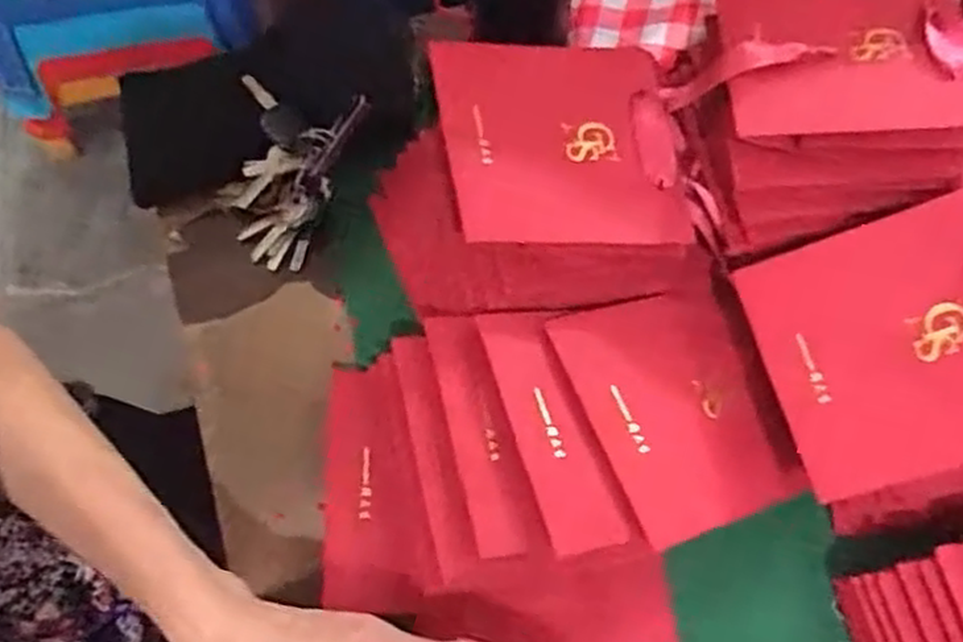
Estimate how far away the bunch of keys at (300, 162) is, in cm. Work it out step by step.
Edges: (246, 76), (296, 272)
Physical size: about 13.4 cm
Size in pixels = sqrt((296 - 246)^2 + (272 - 76)^2) = 202 px
Focal length: about 840 px
Depth = focal length * physical size / size in pixels = 840 * 13.4 / 202 = 55.7 cm
